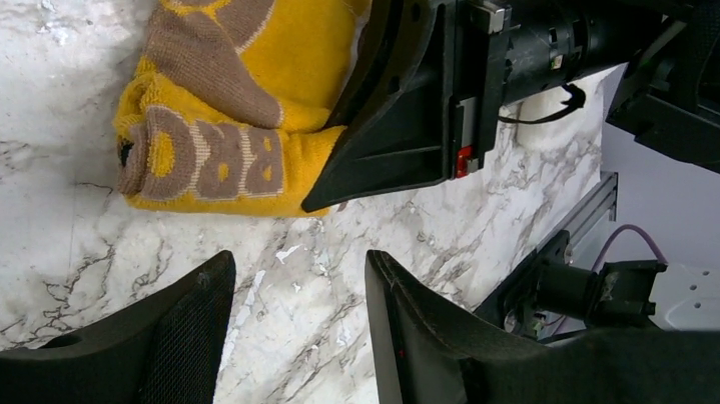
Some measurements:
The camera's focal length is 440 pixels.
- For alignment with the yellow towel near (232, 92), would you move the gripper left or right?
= left
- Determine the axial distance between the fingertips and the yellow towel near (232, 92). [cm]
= 8.6
